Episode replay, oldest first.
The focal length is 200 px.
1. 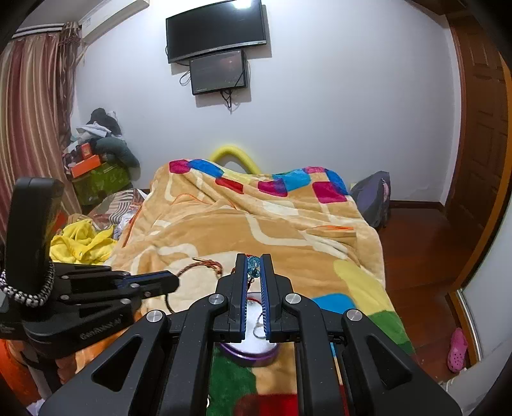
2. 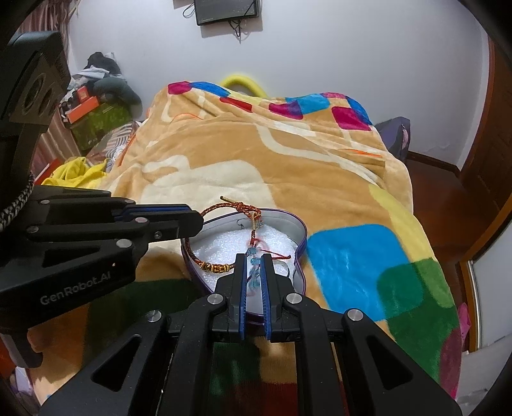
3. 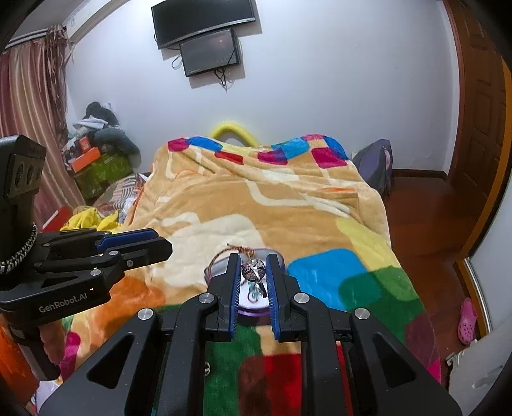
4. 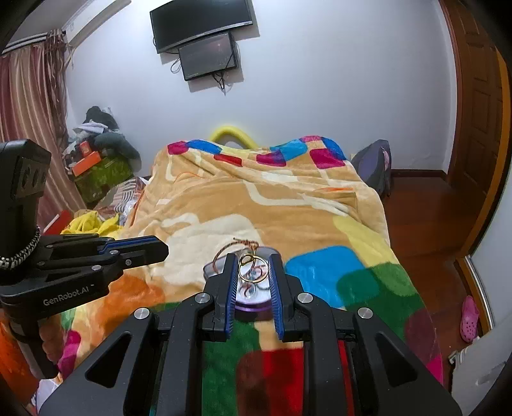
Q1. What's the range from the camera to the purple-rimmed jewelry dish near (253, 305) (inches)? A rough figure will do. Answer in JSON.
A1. {"answer_in": 7}

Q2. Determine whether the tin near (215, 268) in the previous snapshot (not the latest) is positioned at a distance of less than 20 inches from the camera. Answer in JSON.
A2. {"answer": true}

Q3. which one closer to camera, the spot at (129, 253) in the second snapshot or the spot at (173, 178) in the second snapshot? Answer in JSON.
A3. {"answer": "spot at (129, 253) in the second snapshot"}

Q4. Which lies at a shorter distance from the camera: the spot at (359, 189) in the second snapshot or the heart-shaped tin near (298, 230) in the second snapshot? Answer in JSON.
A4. {"answer": "heart-shaped tin near (298, 230) in the second snapshot"}

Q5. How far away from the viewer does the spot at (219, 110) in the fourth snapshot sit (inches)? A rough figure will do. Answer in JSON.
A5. {"answer_in": 52}

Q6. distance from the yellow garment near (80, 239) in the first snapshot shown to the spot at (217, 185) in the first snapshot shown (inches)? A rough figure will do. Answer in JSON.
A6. {"answer_in": 23}

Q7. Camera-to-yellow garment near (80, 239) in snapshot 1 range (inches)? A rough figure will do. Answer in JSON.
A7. {"answer_in": 21}

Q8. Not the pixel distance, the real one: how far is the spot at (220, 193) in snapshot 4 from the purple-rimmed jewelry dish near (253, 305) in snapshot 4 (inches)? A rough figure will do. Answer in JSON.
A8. {"answer_in": 11}

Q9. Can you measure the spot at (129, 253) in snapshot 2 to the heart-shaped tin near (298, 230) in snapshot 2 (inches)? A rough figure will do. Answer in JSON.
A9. {"answer_in": 5}

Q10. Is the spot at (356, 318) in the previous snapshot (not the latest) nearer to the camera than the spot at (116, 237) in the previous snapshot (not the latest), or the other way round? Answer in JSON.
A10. {"answer": "spot at (356, 318) in the previous snapshot (not the latest)"}

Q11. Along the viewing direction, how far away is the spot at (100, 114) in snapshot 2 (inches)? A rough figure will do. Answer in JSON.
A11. {"answer_in": 42}

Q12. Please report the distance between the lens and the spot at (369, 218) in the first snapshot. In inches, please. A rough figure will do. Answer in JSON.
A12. {"answer_in": 45}

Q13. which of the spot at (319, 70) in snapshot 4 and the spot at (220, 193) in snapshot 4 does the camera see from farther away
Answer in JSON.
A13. {"answer": "spot at (319, 70) in snapshot 4"}

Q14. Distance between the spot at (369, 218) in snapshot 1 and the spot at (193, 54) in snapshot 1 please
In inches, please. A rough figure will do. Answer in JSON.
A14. {"answer_in": 65}

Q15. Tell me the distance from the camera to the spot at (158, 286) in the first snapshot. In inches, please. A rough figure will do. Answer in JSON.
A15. {"answer_in": 6}

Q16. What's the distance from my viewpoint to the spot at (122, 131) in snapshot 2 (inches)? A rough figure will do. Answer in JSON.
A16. {"answer_in": 35}

